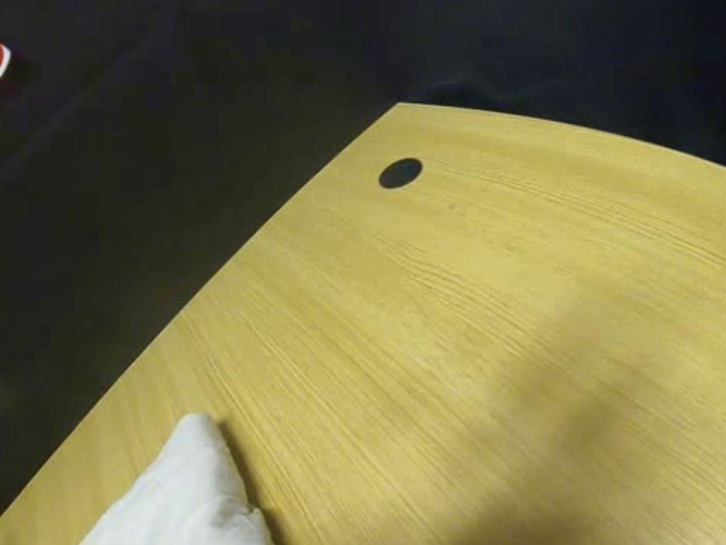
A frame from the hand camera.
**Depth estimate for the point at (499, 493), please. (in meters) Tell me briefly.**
It's roughly 0.231 meters from the lens.

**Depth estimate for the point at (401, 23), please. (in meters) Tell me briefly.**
It's roughly 0.551 meters from the lens.

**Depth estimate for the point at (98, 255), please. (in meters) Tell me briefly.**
It's roughly 0.443 meters from the lens.

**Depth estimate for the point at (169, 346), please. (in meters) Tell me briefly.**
It's roughly 0.496 meters from the lens.

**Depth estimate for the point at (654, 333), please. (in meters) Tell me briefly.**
It's roughly 0.257 meters from the lens.

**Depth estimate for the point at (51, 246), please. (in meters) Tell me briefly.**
It's roughly 0.404 meters from the lens.

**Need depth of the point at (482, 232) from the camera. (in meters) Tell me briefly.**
About 0.388 meters from the camera.

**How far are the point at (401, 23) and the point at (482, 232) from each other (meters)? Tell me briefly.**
Looks like 0.372 meters.

